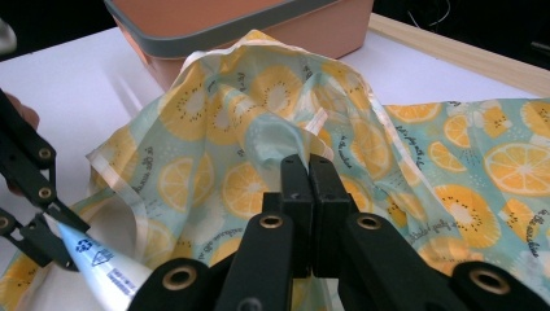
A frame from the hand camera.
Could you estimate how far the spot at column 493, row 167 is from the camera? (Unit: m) ~0.213 meters
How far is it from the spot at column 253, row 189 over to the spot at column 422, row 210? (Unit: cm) ~11.4 centimeters
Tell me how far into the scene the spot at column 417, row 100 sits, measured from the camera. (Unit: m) ~0.279 meters
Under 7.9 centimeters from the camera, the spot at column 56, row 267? no
